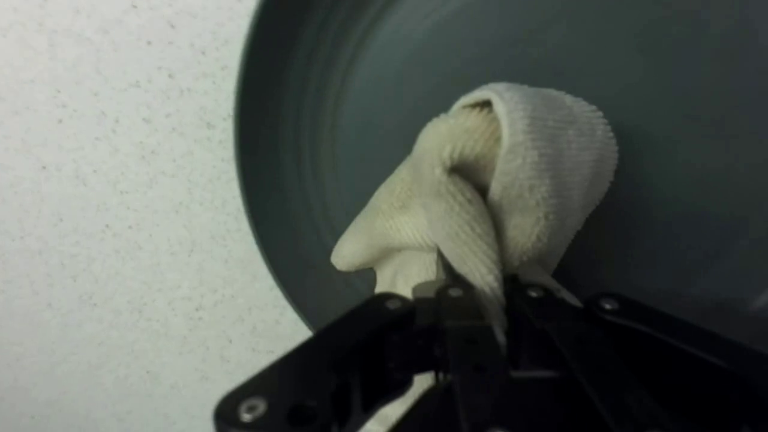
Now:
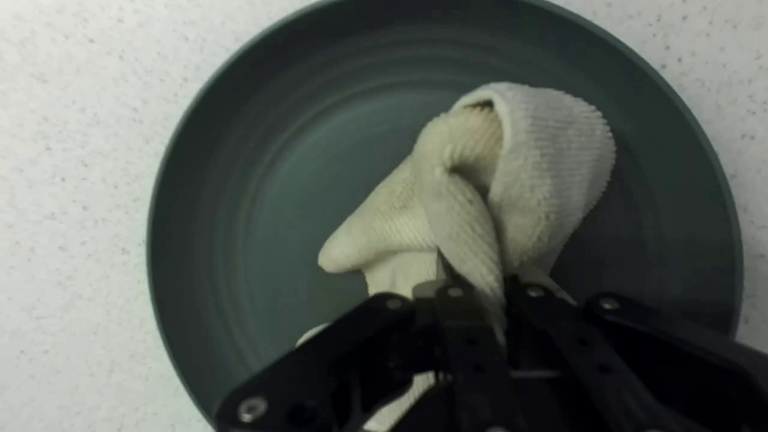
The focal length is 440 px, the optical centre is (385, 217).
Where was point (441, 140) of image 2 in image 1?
moved
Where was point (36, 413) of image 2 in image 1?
[122, 287]
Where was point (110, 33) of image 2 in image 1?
out of view
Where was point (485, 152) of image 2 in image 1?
moved
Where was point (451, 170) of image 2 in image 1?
moved
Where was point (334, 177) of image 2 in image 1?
[449, 44]
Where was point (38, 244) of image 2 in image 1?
[122, 115]
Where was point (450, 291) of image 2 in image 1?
on the gripper
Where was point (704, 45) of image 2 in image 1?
out of view
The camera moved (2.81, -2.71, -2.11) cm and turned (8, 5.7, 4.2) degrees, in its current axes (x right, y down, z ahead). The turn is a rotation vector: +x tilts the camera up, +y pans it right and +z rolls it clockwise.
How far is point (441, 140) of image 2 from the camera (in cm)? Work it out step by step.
In image 1: it moved, so can't triangulate
Depth: about 14.3 cm
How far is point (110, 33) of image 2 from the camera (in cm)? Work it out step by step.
In image 1: out of view, so can't triangulate
Depth: about 21.7 cm
